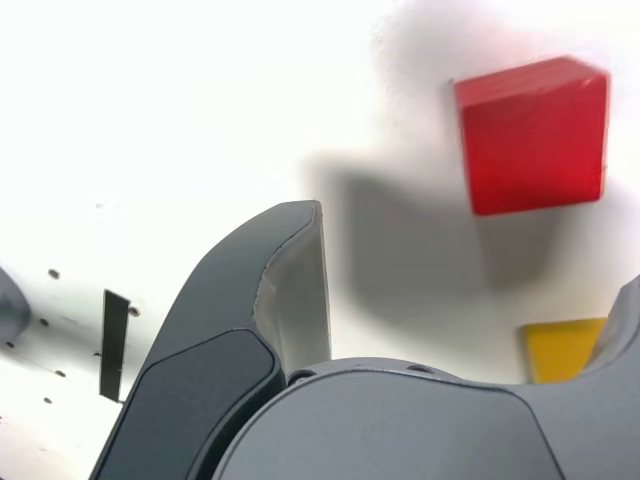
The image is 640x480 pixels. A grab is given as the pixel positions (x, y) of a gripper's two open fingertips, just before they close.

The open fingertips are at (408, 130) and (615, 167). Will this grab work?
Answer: Yes

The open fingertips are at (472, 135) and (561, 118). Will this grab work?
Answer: No

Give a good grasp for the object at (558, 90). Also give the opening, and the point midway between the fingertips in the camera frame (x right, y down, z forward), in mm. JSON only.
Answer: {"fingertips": [[429, 145], [614, 107]], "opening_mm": 62, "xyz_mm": [74, -42, 145]}

